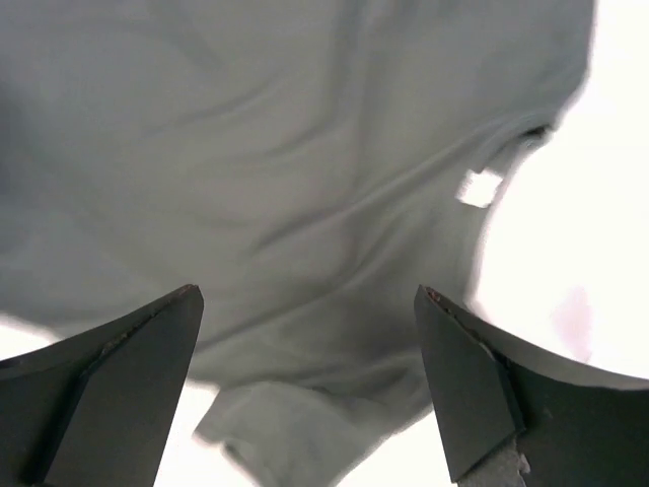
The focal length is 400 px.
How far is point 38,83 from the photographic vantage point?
1.104 ft

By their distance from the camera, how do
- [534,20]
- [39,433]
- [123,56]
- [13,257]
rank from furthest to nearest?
[13,257] > [123,56] > [534,20] > [39,433]

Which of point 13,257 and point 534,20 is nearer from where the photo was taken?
point 534,20

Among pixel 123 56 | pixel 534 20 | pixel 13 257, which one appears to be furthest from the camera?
pixel 13 257

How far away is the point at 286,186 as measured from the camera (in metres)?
0.310

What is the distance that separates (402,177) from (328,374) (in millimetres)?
169

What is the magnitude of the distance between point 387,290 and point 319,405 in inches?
4.50

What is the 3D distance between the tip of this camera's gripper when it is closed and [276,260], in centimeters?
17.4

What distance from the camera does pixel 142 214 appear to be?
336mm

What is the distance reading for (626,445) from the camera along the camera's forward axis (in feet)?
0.167

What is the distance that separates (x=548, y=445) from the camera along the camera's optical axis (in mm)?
63

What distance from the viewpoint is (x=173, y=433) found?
36.6 cm

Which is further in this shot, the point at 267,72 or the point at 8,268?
the point at 8,268

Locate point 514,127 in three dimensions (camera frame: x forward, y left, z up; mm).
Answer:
(277, -133, 86)

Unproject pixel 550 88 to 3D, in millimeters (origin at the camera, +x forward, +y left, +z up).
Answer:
(270, -155, 111)

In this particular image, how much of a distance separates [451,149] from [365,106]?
0.071 metres

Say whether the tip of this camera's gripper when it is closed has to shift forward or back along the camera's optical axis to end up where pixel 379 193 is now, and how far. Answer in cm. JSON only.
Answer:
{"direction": "forward", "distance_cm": 15.0}

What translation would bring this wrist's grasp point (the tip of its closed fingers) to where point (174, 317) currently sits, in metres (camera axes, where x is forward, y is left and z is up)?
(-0.028, 0.040, -0.004)

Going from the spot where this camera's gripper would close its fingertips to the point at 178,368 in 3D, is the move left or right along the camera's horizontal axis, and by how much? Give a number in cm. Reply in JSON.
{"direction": "left", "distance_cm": 4.0}

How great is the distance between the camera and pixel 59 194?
1.142 feet

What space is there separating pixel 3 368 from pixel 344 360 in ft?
0.887

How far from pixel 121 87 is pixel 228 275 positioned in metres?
0.178

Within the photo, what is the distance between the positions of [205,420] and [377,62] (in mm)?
332

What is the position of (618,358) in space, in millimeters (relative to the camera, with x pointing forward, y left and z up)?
(286, -214, -79)

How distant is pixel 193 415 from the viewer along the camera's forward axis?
1.177 feet

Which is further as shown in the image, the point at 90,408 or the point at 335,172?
the point at 335,172

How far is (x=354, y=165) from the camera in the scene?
300 millimetres
